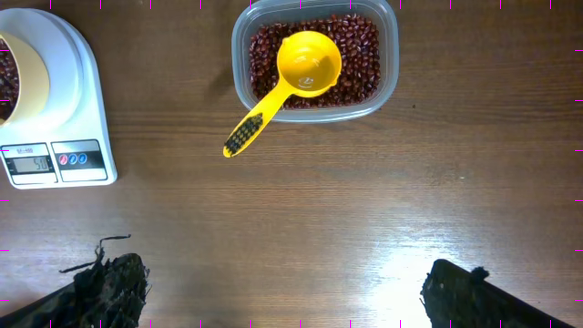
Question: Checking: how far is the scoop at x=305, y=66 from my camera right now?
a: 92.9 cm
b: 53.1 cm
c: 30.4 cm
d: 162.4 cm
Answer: c: 30.4 cm

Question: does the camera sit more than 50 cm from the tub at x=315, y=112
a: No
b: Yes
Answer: a: No

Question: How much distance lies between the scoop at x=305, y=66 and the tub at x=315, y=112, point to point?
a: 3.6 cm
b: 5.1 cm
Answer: b: 5.1 cm

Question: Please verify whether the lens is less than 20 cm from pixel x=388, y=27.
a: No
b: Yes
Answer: a: No

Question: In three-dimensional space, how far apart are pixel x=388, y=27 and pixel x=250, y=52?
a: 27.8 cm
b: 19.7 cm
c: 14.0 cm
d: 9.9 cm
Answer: c: 14.0 cm

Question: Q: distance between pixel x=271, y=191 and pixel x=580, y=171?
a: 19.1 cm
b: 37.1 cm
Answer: b: 37.1 cm

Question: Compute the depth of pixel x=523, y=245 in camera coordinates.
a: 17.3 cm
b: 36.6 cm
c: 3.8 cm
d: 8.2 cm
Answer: b: 36.6 cm

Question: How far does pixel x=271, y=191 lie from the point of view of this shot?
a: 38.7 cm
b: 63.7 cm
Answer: a: 38.7 cm

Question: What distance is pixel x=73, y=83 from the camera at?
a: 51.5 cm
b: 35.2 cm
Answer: b: 35.2 cm

